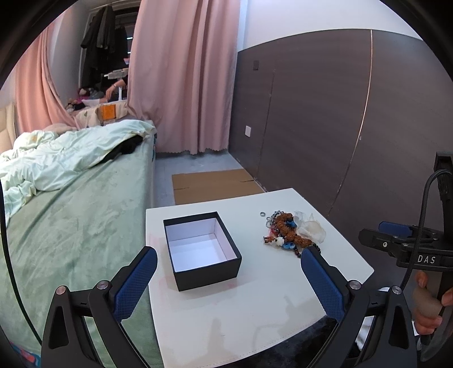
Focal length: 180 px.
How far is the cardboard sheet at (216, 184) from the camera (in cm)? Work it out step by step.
True span: about 67.4 cm
Edges: (173, 189), (254, 181)
Span in pixels = sqrt((254 - 173)^2 + (189 - 181)^2) = 81 px
Distance = focal length * true span / span in pixels = 180 * 67.4 / 81 = 149.8 cm
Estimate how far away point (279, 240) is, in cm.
33.7
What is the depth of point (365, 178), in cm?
57.1
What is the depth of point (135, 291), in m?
0.072
